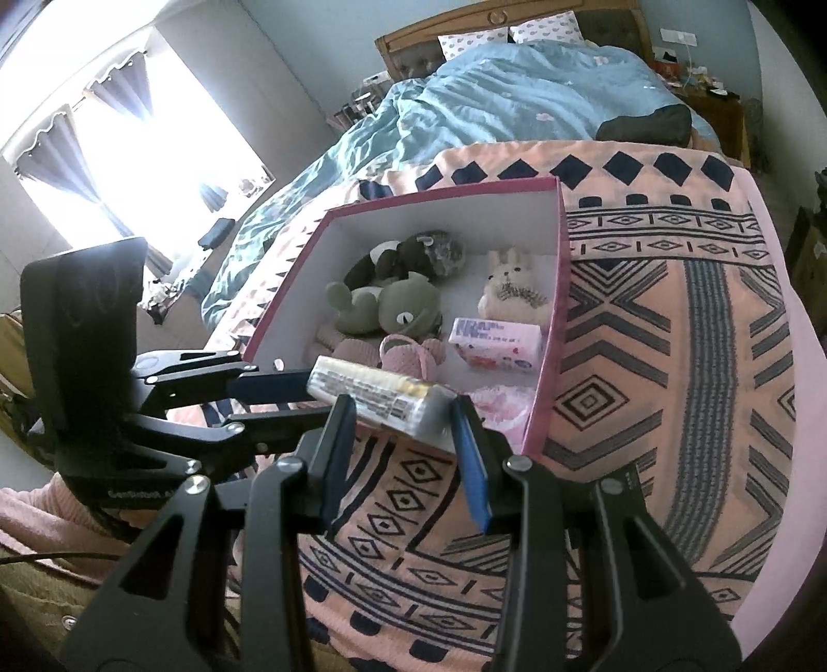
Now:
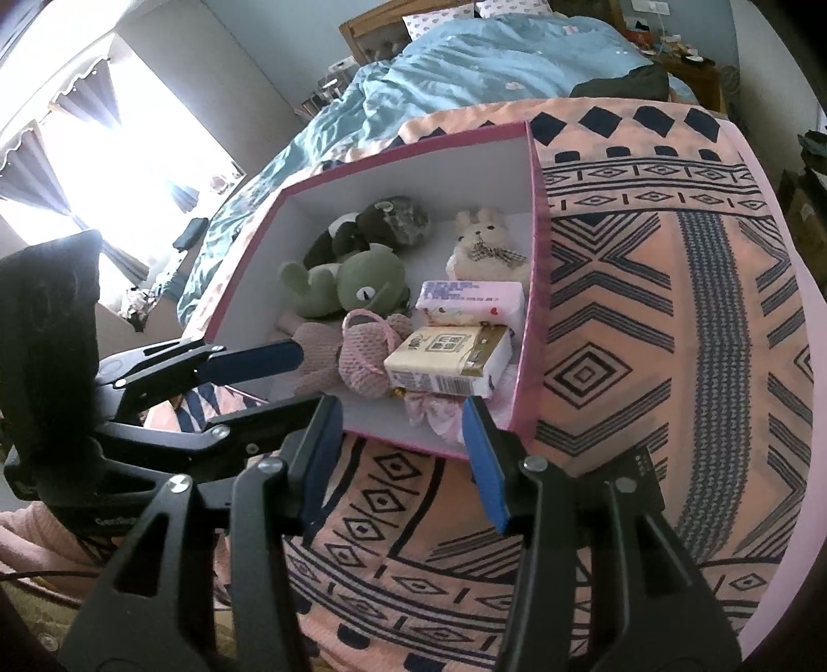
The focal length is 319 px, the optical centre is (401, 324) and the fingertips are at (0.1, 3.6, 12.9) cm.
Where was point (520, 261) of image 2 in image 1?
[541, 302]
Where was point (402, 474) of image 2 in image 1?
[425, 477]
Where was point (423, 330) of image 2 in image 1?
[454, 359]
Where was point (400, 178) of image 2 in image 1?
[440, 214]
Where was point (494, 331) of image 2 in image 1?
[515, 364]
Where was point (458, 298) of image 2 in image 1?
[486, 337]
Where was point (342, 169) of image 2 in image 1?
[387, 201]
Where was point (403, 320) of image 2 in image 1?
[437, 344]
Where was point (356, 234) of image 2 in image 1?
[397, 261]
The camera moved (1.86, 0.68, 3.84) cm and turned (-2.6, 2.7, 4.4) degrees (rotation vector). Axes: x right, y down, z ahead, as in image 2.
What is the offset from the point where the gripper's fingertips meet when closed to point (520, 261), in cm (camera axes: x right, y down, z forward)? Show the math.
Same point in image 1: (541, 302)
Lens distortion: too large to triangulate
Depth by eye: about 24.0 cm
Right of the camera: about 9.6 cm
Down from the camera: about -5.1 cm
From the fingertips = (right, down, depth) - fingertips = (9.6, -5.1, 24.0) - (0.1, 3.6, 12.9) = (9.5, -8.7, 11.1) cm
If I closed now, would that point be between the fingertips? no
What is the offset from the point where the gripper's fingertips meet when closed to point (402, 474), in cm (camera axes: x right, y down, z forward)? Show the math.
Same point in image 1: (425, 477)
Lens distortion: too large to triangulate
Depth by eye: about 23.3 cm
Right of the camera: about 0.1 cm
Down from the camera: about 11.9 cm
From the fingertips = (right, down, depth) - fingertips = (0.1, 11.9, 23.3) - (0.1, 3.6, 12.9) = (0.0, 8.3, 10.4) cm
If I closed now, would that point be between the fingertips? no
